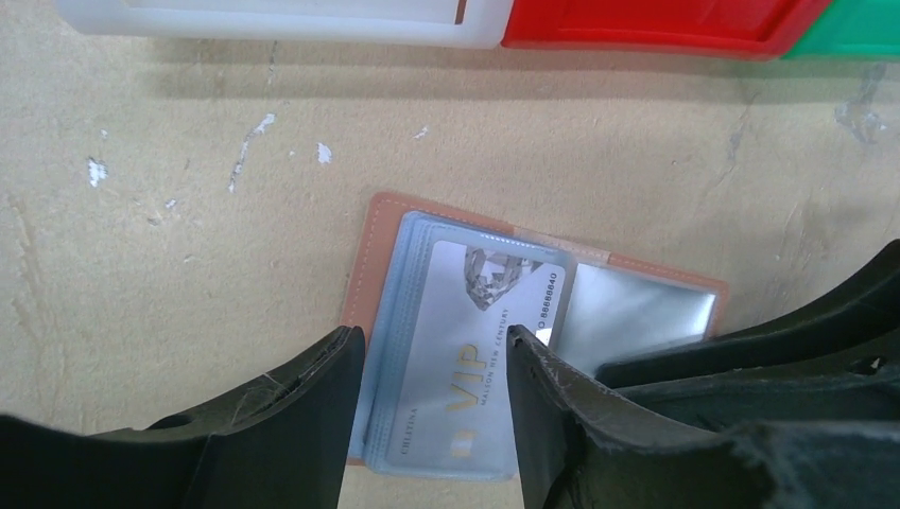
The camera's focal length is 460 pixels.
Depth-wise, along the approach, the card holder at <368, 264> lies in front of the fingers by 1.3 in.
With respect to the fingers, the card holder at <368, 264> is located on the left.
